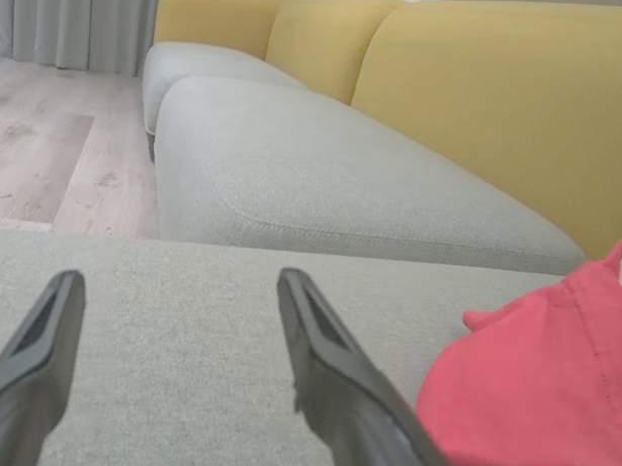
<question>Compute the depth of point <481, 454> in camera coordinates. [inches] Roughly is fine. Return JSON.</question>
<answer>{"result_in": 9}</answer>
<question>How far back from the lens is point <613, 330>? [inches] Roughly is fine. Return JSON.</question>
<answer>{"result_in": 10}</answer>
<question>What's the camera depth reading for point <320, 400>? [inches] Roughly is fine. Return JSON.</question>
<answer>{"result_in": 3}</answer>
